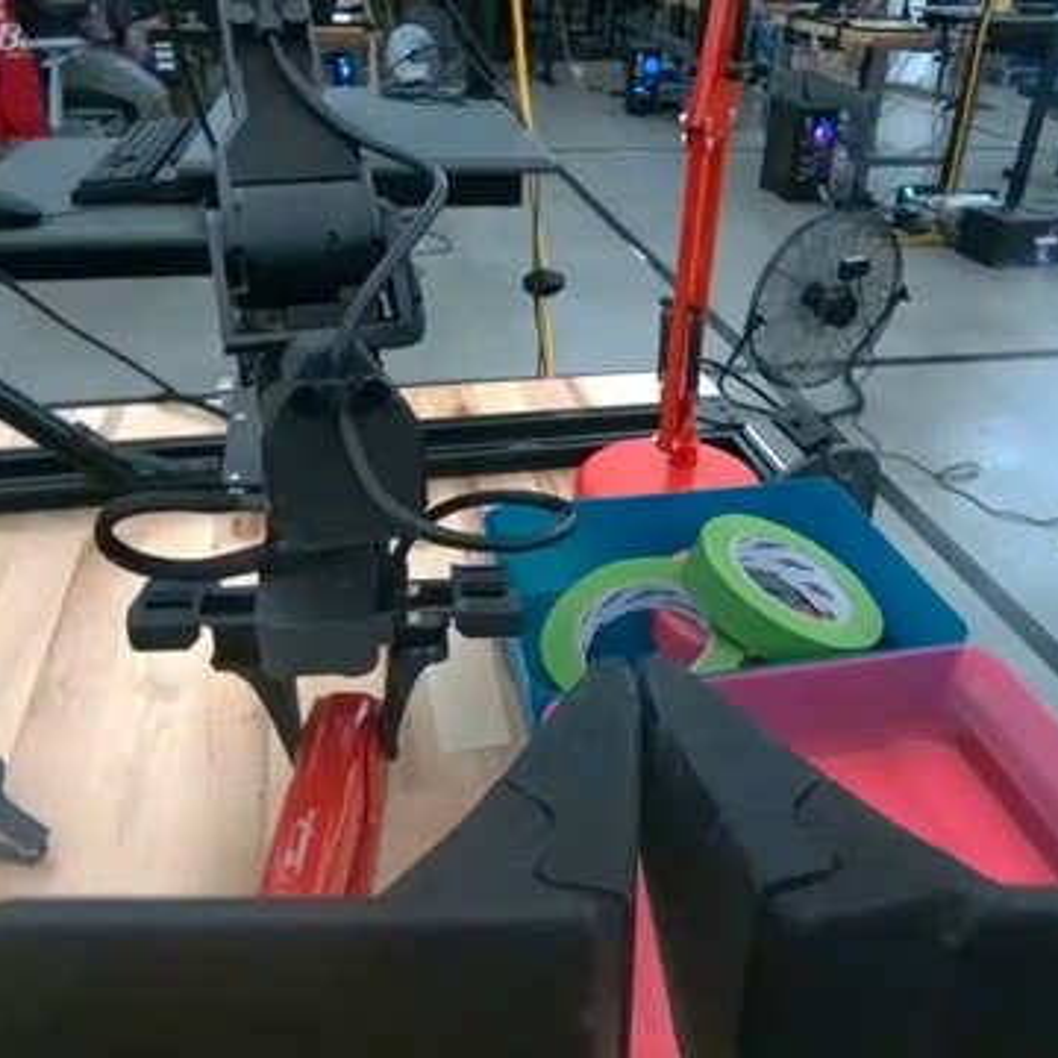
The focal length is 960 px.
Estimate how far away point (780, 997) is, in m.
0.060
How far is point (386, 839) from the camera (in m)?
0.481
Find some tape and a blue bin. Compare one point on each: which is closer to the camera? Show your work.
Tape: at (786, 601), depth: about 55.6 cm
Blue bin: at (630, 527), depth: about 64.4 cm
Depths: 55.6 < 64.4
Closer: tape
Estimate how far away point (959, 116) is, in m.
4.553
